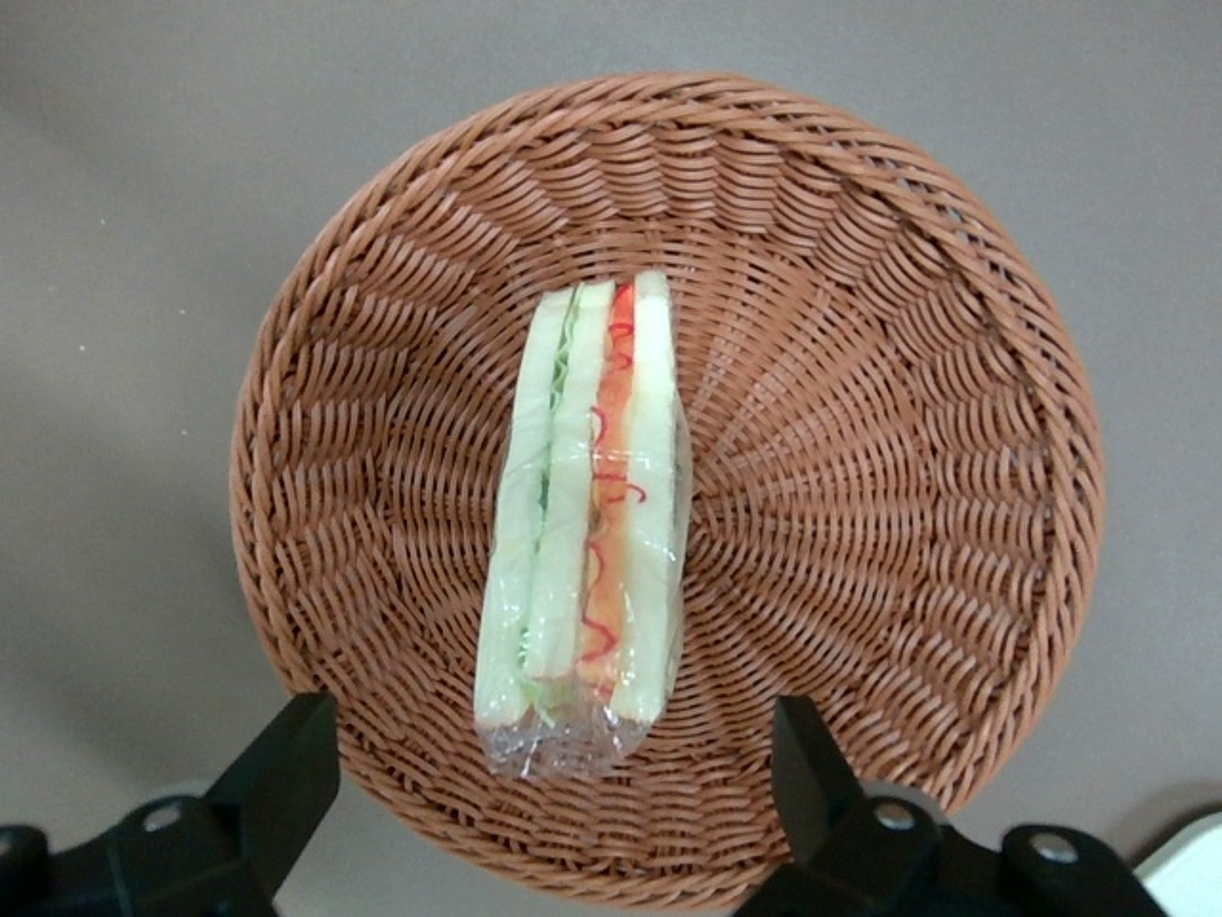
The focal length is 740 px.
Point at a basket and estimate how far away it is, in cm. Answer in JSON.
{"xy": [898, 480], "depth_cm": 27.9}
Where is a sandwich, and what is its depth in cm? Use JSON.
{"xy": [589, 526], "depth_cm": 20.1}
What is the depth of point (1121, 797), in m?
0.32
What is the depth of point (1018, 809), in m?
0.32
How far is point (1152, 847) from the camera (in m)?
0.32
